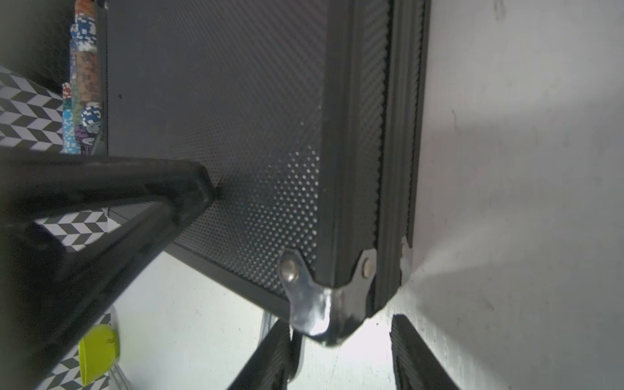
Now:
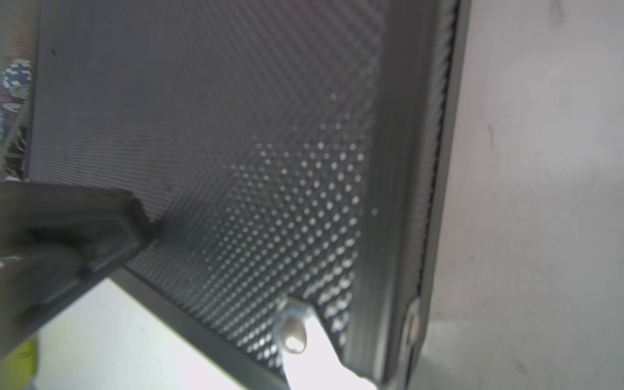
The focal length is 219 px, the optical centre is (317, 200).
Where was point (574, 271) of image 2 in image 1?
[523, 219]
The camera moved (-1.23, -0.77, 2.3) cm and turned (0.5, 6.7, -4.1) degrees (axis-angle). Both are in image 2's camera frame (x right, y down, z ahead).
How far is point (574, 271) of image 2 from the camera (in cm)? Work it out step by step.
Match in image 1: (523, 219)
Lens distortion: small
With the camera's turn undone = (523, 219) rotated by (-0.5, -6.7, 4.1) degrees = (478, 232)
Shift in x = 478 - 574 = -96 px
Pixels from centre = 478 - 317 = 161 px
Depth = (focal length * move right - pixels from centre * move ahead) / shift = (219 * (-1.23) - 161 * 2.3) / (-96) = (-269.37 - 370.3) / (-96) = -639.67 / (-96) = 6.7 cm
